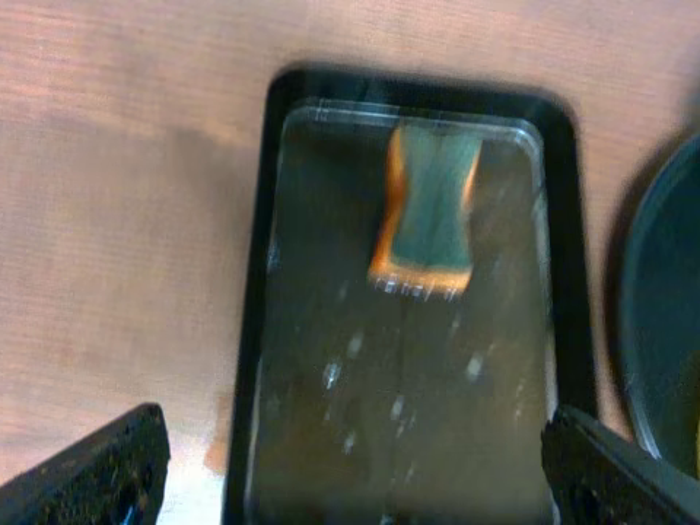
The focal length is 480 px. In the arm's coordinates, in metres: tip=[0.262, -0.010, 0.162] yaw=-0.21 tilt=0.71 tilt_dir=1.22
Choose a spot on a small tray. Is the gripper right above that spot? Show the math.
Small tray: pixel (697, 301)
Where the gripper would land: (316, 399)
Offset right in the image ≈ 0.244 m
Offset up in the image ≈ 0.061 m
Image right, in the arm's axes = (cos(yaw), sin(yaw)) = (cos(-0.21), sin(-0.21)) = (0.978, -0.208)
Image up, in the arm's axes = (-sin(yaw), cos(yaw)) = (0.208, 0.978)
Move = offset right × image right + offset up × image up = 0.244 × (0.978, -0.208) + 0.061 × (0.208, 0.978) = (0.251, 0.009) m
New position = tip + move = (0.262, -0.010) + (0.251, 0.009) = (0.513, -0.001) m
Distance to move = √(0.251² + 0.009²) = 0.251 m
Lined up (within 0.02 m)? 0.251 ≥ 0.02, so no
